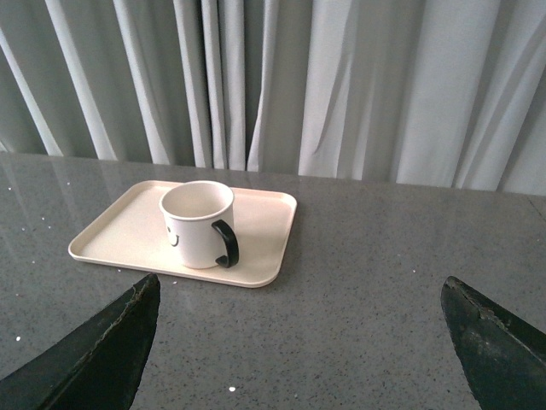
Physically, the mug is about 12.0 cm in length.
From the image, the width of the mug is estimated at 8.2 cm.
